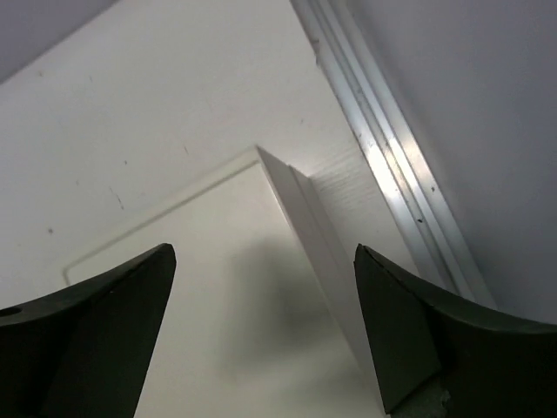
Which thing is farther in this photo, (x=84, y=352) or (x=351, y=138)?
(x=351, y=138)

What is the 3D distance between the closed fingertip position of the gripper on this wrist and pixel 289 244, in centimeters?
4.3

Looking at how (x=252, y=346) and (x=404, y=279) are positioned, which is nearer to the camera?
(x=404, y=279)

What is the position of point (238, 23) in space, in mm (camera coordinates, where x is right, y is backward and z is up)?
(-44, -372, 210)

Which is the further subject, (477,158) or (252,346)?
(477,158)

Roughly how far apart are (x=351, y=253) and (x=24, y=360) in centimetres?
29.9

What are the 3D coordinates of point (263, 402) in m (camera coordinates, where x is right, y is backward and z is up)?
(-0.009, -0.194, -0.108)

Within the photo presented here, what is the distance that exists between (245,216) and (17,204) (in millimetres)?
416

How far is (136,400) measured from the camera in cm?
11.1

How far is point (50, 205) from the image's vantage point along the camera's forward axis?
0.437 meters

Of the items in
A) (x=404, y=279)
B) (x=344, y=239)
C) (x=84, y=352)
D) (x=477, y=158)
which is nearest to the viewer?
(x=84, y=352)

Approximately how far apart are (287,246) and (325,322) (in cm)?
4.6

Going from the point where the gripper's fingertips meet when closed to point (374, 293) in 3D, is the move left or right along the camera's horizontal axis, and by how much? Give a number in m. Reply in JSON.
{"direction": "right", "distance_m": 0.040}

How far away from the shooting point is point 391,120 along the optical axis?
35.0cm

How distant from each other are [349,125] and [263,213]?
0.188m

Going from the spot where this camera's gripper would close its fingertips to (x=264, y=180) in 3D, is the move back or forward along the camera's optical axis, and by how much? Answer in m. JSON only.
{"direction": "forward", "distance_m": 0.046}

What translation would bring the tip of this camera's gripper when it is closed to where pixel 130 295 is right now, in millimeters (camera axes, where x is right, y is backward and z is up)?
(-40, 45, -9)

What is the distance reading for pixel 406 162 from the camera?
345mm

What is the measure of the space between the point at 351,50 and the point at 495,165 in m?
0.185

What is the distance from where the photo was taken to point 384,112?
0.351 metres

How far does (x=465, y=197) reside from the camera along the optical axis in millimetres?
313

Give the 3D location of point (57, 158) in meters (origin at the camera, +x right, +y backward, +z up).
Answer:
(-0.284, -0.434, 0.072)

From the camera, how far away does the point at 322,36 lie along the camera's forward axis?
1.177ft

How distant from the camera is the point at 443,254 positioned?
0.333 m

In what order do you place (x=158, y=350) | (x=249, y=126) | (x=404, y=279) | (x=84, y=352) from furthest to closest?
(x=249, y=126), (x=158, y=350), (x=404, y=279), (x=84, y=352)

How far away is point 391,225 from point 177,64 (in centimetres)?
29.8

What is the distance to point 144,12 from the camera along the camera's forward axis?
1.323 feet
